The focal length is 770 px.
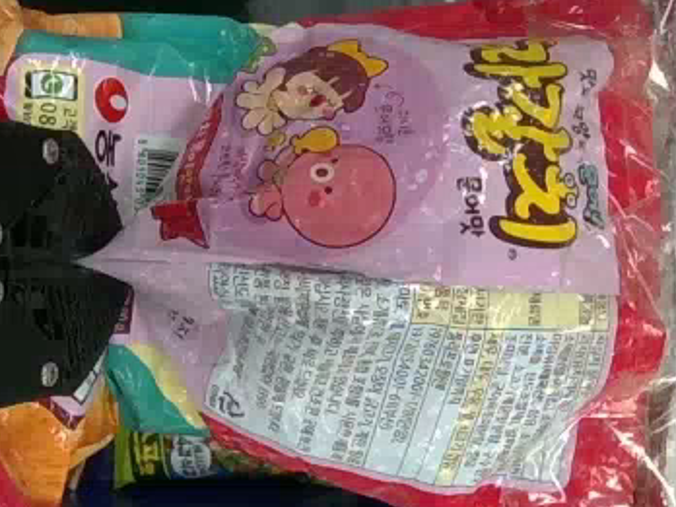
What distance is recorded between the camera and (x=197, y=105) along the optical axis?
0.678 feet

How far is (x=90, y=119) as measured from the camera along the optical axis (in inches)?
7.70

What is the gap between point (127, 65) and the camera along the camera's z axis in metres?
0.201

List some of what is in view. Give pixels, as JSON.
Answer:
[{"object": "snack bag", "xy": [412, 243]}]

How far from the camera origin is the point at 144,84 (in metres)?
0.202
